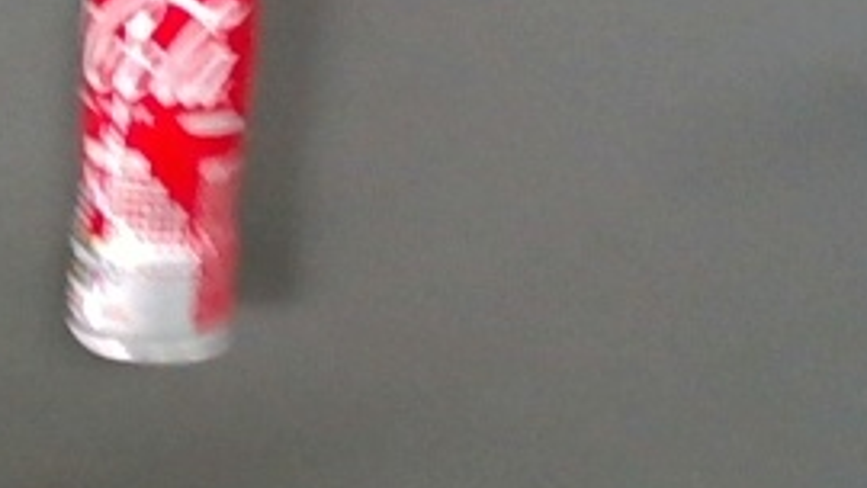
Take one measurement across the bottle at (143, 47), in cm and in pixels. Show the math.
Real size ~ 4.9 cm
Opposite edges: (85, 44), (252, 55)
Size in pixels = sqrt((252 - 85)**2 + (55 - 44)**2) = 167 px
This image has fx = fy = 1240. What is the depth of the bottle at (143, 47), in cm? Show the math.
Distance from the camera = focal length * real size / size in pixels = 1240 * 4.9 / 167 = 36.4 cm
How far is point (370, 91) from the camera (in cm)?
41.5
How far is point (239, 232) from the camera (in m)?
0.426
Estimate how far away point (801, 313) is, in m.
0.439
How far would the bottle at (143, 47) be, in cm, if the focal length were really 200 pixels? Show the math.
Distance from the camera = focal length * real size / size in pixels = 200 * 4.9 / 167 = 5.9 cm
